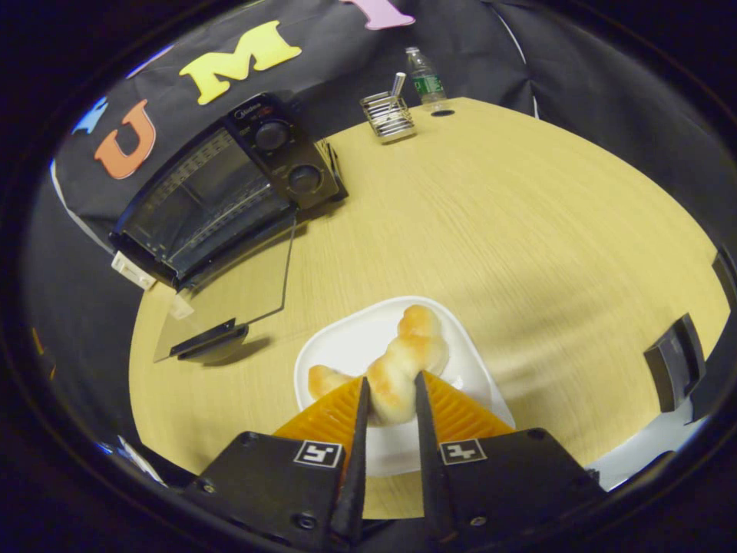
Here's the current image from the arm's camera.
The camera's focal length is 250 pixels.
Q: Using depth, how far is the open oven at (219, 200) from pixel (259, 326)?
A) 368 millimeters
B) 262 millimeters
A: B) 262 millimeters
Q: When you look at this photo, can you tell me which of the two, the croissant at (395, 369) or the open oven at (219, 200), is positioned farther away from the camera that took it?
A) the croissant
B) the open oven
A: B) the open oven
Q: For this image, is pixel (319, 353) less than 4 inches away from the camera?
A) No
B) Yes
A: A) No
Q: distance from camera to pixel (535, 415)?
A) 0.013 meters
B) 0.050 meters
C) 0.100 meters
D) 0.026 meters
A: C) 0.100 meters
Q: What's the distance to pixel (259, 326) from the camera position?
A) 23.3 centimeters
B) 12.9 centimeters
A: A) 23.3 centimeters
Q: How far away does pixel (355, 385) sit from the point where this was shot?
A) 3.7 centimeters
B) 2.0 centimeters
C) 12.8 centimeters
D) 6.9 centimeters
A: C) 12.8 centimeters
